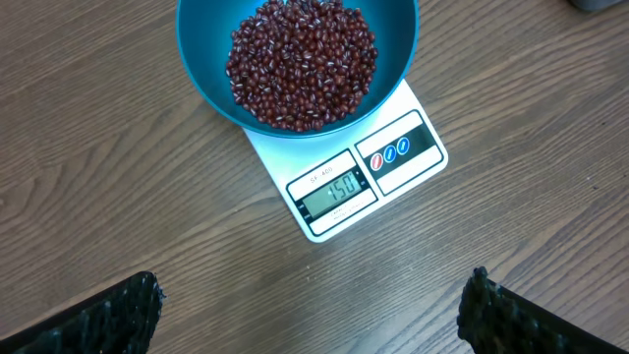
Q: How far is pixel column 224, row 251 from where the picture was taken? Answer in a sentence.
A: The range from the camera to pixel column 224, row 251 is 30.5cm.
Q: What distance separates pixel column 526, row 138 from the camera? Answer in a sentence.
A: From the viewpoint of this photo, pixel column 526, row 138 is 31.4cm away.
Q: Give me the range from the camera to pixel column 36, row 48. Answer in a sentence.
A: From the lens, pixel column 36, row 48 is about 32.6cm away.
